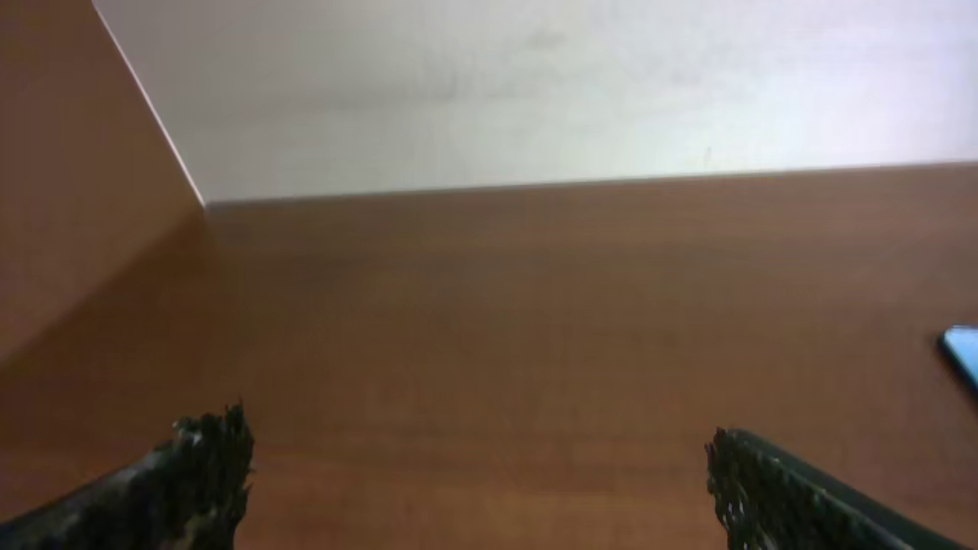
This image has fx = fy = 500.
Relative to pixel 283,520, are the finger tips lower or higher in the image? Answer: Higher.
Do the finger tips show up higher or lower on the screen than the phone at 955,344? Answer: Lower.
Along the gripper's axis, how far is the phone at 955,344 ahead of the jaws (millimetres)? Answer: Approximately 208 millimetres.
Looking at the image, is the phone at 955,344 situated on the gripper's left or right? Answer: Right.
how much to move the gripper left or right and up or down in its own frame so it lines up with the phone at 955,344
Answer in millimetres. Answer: 316 millimetres to the right and 116 millimetres down.
